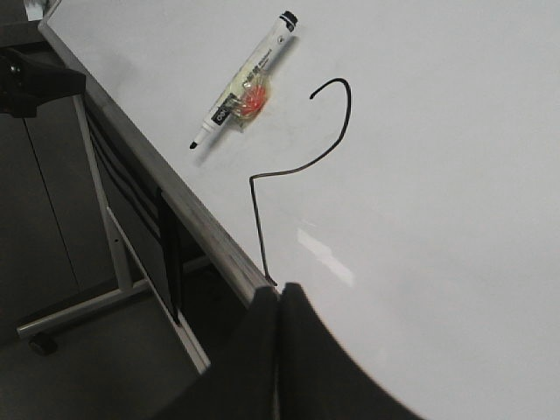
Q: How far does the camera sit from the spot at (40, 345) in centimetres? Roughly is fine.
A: Roughly 119 cm.
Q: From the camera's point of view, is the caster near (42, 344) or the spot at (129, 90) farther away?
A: The caster near (42, 344).
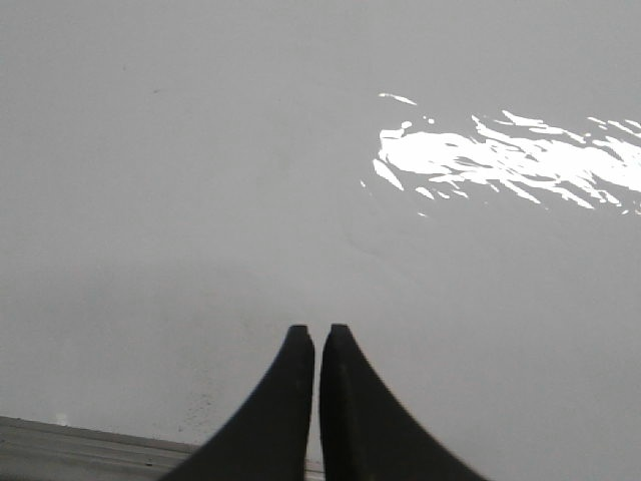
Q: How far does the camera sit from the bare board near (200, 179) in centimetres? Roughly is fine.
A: Roughly 20 cm.
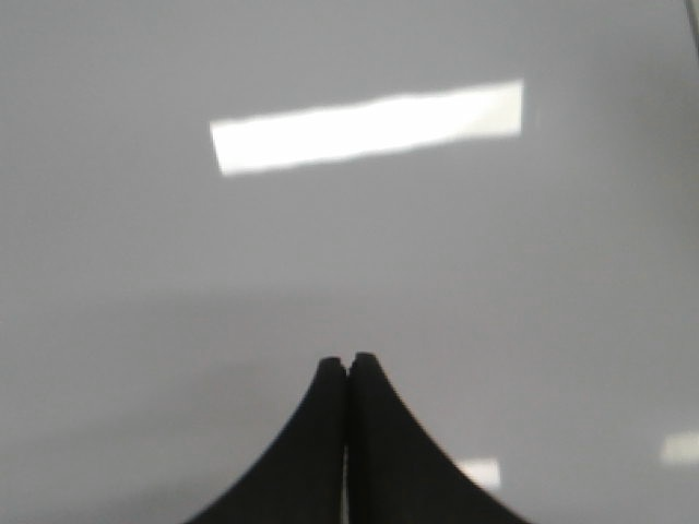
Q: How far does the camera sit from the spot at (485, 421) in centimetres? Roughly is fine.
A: Roughly 19 cm.
